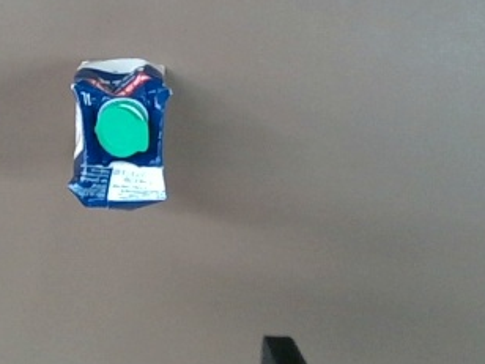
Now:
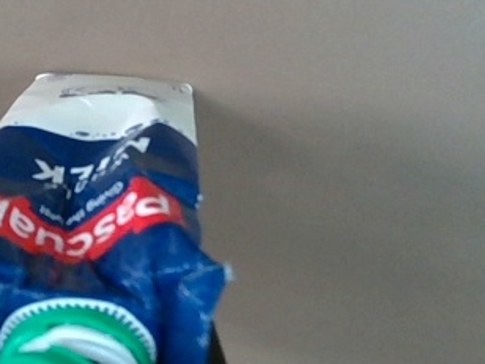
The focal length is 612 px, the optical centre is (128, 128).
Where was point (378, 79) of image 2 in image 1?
[263, 62]
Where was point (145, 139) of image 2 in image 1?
[142, 68]
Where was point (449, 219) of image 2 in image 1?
[308, 139]
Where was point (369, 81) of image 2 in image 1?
[258, 63]
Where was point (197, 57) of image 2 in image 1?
[168, 52]
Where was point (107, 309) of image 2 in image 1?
[132, 101]
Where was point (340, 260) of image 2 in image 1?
[250, 164]
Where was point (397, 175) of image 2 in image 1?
[277, 114]
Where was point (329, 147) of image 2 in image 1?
[240, 99]
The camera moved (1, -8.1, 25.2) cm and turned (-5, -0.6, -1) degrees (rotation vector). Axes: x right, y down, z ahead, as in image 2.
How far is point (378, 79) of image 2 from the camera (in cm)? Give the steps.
Same point in image 1: (263, 62)
Lens distortion: small
With the camera's turn undone = (263, 62) rotated by (5, 0.6, 1) degrees = (273, 10)
Shift in x = 273 - 378 = -105 px
Pixels from centre = 273 - 128 = 145 px
Depth = (focal length · move right - pixels from centre · move ahead) / shift = (612 · 1 - 145 · 25.2) / (-105) = (612 - 3654) / (-105) = -3042 / (-105) = 29.0 cm
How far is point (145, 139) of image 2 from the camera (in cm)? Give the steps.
Same point in image 1: (142, 68)
Lens distortion: small
With the camera's turn undone = (142, 68) rotated by (5, 0.6, 1) degrees = (150, 14)
Shift in y = 14 - 139 = -125 px
Pixels from centre = 14 - 128 = -114 px
Depth = (focal length · move down - pixels from centre · move ahead) / shift = (612 · (-8.1) - (-114) · 25.2) / (-125) = (-4957.2 - (-2872.8)) / (-125) = -2084.4 / (-125) = 16.7 cm
